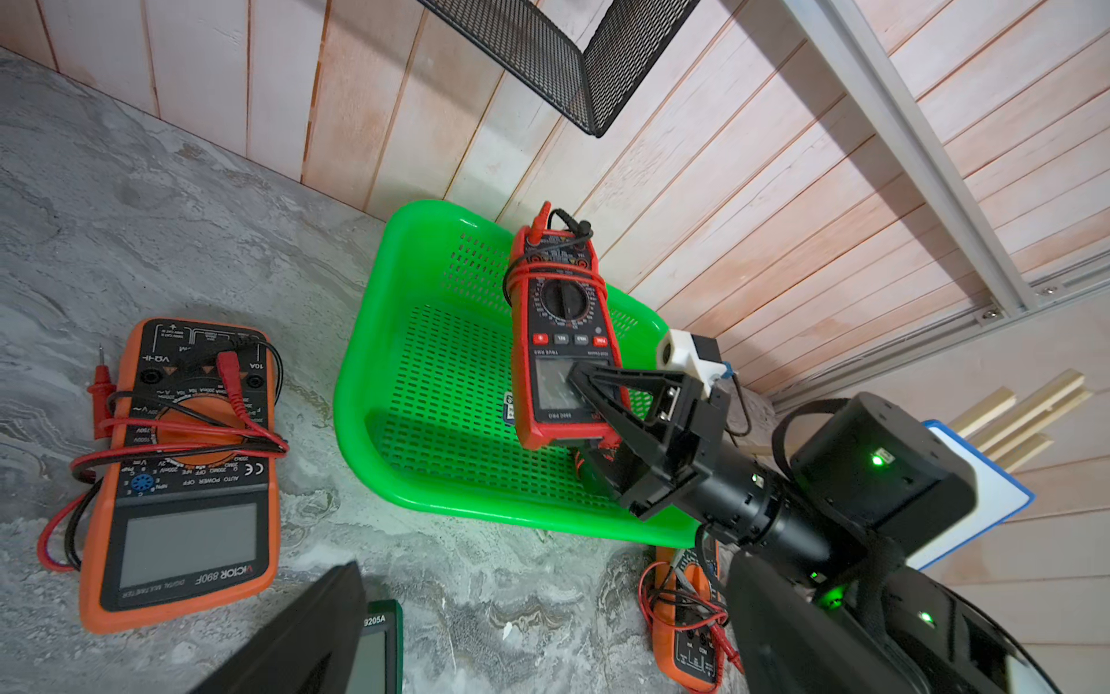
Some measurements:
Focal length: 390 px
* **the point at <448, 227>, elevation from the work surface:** 85 millimeters
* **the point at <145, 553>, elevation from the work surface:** 47 millimeters
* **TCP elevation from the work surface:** 258 millimeters
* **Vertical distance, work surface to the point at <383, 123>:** 92 millimeters
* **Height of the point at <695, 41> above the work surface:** 298 millimeters
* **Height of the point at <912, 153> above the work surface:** 361 millimeters
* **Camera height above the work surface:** 348 millimeters
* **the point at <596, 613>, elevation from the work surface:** 0 millimeters
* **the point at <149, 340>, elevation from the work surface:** 45 millimeters
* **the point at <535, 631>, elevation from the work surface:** 0 millimeters
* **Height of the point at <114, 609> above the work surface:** 49 millimeters
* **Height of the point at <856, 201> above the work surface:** 303 millimeters
